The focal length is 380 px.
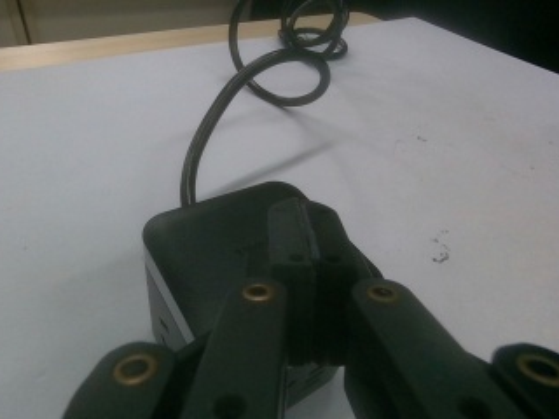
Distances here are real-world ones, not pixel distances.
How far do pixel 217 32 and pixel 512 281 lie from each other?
0.399 m

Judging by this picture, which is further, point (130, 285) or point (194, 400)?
point (130, 285)

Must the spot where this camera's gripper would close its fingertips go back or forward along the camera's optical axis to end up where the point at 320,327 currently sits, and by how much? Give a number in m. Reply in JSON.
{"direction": "back", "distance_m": 0.033}

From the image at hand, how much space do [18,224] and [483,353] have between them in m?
0.225

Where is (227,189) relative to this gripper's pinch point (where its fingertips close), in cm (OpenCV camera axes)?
(-3.5, -1.9, 10.9)

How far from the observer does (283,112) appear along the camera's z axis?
30.3cm

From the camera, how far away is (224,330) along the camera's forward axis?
61mm

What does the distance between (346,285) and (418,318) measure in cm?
1.8

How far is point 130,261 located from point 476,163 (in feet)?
0.847

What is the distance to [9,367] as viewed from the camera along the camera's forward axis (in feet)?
0.431

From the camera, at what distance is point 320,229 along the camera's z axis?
9.2cm

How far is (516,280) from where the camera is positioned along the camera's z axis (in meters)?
0.210

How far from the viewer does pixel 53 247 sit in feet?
0.563

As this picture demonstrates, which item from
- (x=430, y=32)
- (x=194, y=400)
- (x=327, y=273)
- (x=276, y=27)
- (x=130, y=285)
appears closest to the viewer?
(x=194, y=400)

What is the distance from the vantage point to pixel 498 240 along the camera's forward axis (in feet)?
0.766

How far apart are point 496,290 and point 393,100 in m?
0.209

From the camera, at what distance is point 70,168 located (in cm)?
21.3

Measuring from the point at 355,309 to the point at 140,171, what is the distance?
0.183 m

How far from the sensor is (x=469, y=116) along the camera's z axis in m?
0.358

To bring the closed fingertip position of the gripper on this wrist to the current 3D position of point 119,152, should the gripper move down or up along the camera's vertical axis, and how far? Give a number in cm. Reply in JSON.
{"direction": "up", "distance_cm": 4.3}

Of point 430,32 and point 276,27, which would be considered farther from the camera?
point 430,32

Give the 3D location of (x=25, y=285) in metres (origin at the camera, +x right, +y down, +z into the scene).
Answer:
(-0.108, 0.032, 0.155)

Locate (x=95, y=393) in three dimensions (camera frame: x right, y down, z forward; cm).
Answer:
(-2.5, 2.5, 5.1)

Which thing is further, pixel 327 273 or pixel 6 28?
pixel 6 28

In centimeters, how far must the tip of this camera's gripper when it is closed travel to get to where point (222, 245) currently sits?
2.2

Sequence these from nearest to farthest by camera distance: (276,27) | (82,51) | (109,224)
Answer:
(109,224)
(82,51)
(276,27)

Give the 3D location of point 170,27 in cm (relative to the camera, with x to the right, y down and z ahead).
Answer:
(-43.7, -72.8, 148.8)
